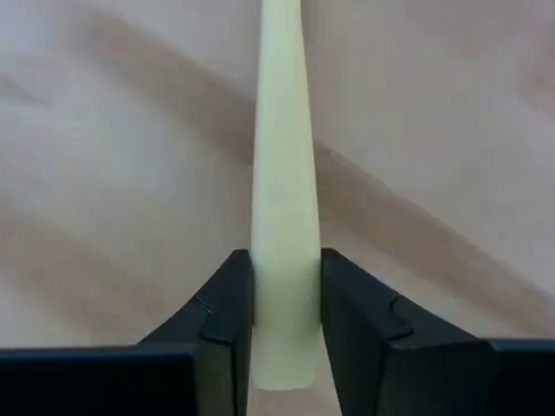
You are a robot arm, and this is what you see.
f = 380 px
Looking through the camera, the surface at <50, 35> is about 11.8 cm away.
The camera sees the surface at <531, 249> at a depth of 12.4 cm.
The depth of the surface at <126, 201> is 12.5 cm.
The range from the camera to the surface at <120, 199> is 12.5 cm.
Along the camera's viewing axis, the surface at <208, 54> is 11.8 cm out.
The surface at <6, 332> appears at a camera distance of 13.3 cm.
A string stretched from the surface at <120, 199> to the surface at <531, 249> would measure 13.5 cm.
